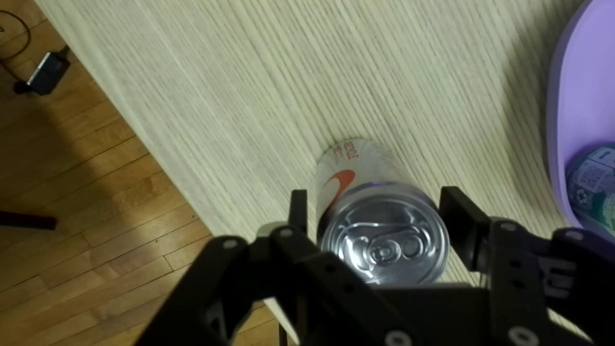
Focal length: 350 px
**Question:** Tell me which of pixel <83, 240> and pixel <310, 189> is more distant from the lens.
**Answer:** pixel <83, 240>

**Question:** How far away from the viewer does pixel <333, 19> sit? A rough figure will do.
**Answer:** approximately 221 mm

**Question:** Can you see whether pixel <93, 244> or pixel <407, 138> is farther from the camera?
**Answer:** pixel <93, 244>

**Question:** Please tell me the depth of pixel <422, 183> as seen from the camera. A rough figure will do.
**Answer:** approximately 251 mm

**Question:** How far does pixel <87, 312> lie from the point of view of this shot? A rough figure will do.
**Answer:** approximately 1119 mm

